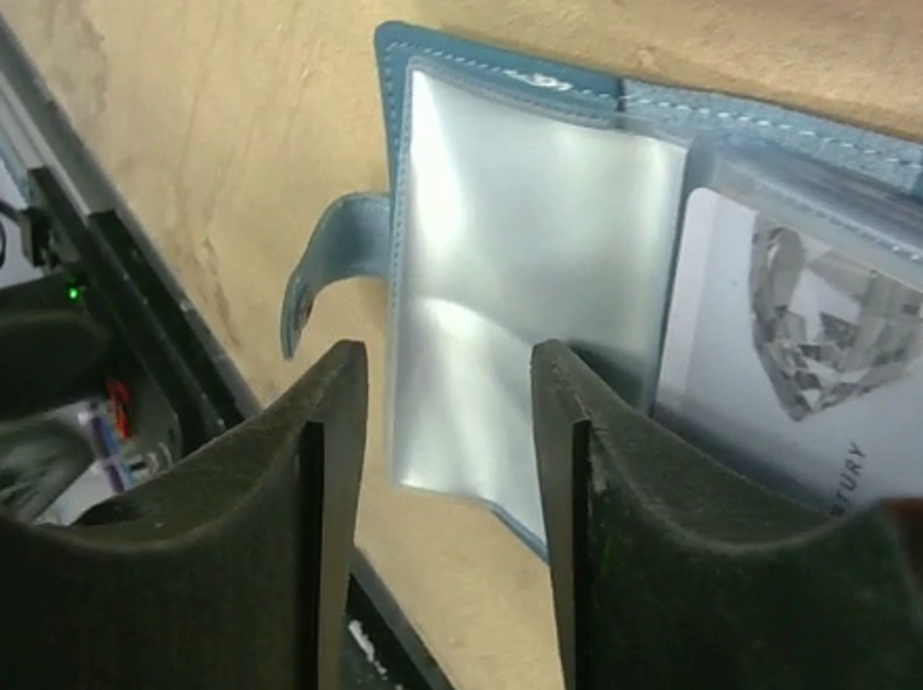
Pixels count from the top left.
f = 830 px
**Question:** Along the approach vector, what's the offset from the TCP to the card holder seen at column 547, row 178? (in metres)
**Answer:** 0.014m

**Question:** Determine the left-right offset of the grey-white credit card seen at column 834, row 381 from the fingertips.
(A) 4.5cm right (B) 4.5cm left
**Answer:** A

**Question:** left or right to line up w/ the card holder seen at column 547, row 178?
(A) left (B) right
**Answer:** B

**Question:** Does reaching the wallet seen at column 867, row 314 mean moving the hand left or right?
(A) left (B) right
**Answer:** B

